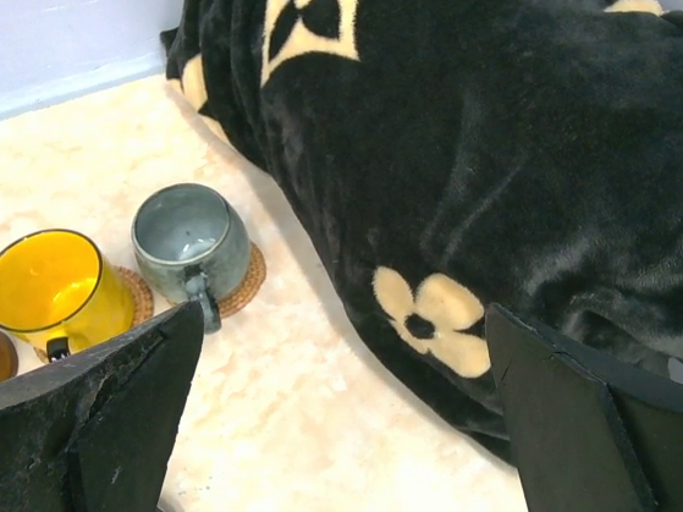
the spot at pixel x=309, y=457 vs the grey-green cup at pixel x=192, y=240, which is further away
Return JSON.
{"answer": "grey-green cup at pixel x=192, y=240"}
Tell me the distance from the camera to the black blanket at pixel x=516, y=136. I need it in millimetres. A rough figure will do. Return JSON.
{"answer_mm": 251}
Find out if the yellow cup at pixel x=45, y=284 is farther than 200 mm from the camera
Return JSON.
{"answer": true}
